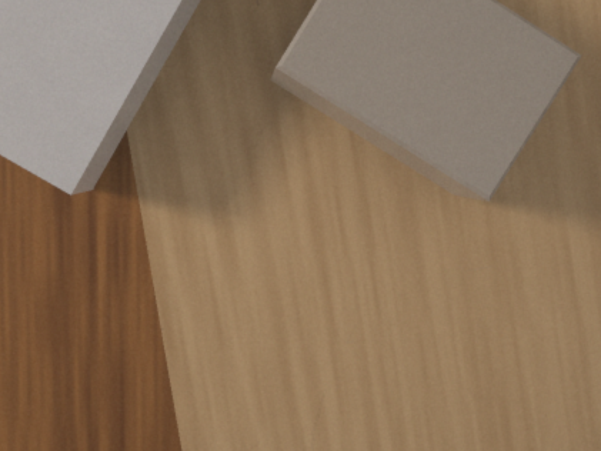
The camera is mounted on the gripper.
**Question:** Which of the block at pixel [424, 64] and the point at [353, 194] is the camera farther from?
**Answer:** The point at [353, 194]

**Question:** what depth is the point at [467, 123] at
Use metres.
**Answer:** About 0.187 m

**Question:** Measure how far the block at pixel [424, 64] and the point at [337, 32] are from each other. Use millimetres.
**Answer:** About 22 mm

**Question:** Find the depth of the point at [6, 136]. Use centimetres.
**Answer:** About 18.3 cm

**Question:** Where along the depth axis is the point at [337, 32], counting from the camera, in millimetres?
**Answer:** About 183 mm

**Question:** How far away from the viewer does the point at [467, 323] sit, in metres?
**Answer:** About 0.225 m

